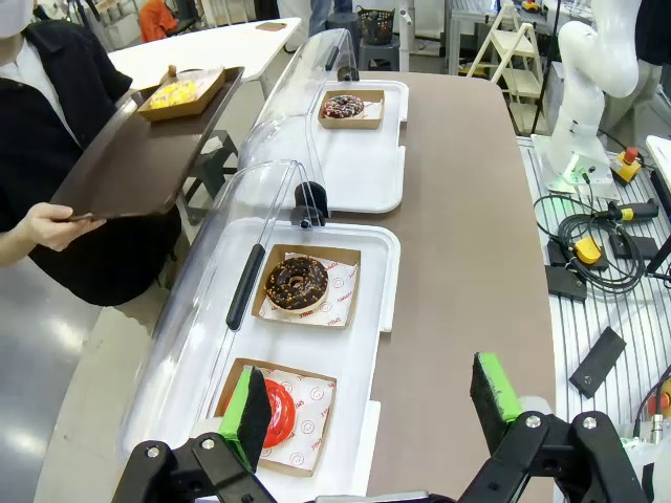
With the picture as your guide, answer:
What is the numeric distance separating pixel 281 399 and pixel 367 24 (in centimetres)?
231.1

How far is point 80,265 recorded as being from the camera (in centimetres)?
66.4

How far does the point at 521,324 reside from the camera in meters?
0.51

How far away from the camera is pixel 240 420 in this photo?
4.50 inches

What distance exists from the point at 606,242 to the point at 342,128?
0.67 metres

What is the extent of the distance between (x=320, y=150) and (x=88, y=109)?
1.584ft

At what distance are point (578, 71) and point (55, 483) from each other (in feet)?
7.61

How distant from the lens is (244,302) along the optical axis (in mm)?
354

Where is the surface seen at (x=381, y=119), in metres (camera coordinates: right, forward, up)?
(0.104, 0.815, 0.307)

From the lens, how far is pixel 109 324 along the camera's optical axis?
1581 millimetres

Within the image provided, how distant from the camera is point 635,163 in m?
0.80

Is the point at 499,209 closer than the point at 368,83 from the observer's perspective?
Yes

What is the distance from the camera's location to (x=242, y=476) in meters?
0.09

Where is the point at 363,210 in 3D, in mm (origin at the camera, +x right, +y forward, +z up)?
(48, 635, 78)

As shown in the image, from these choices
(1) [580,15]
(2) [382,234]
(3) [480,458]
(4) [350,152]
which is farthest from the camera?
(1) [580,15]

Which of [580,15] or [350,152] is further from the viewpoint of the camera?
[580,15]

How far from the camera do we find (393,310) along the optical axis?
0.52 m
